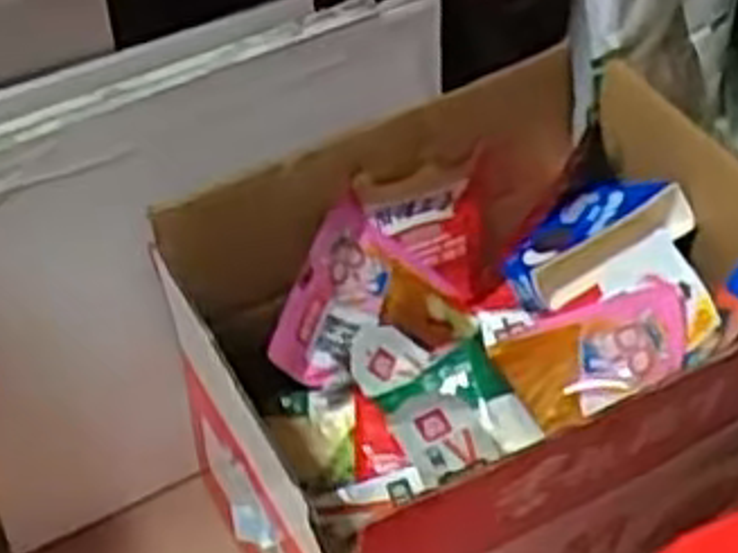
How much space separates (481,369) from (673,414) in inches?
8.13

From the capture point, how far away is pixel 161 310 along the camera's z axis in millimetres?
1458

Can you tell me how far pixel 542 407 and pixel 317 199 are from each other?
307 mm

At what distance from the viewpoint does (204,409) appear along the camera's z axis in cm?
136.4

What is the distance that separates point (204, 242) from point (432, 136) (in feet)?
0.879

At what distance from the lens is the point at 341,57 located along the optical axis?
125.7 centimetres

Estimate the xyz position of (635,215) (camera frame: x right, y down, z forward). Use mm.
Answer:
(271, -64, 1363)

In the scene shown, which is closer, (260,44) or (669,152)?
(260,44)

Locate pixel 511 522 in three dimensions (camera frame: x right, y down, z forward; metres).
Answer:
(0.123, 0.215, 1.173)

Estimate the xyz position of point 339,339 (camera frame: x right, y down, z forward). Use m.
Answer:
(-0.031, 0.064, 1.331)

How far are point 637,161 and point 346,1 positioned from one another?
14.23 inches

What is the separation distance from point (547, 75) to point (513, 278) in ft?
0.718

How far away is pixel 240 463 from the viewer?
130.3 centimetres

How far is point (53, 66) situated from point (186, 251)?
0.238 m

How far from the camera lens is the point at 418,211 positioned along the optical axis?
141.9cm

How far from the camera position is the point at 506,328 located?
1.417m

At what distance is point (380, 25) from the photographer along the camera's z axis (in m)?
1.256

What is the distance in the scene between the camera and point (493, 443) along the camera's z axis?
122.9 cm

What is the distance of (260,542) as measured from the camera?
52.38 inches

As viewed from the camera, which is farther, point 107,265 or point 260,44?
point 107,265

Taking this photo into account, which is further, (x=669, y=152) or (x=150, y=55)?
(x=669, y=152)
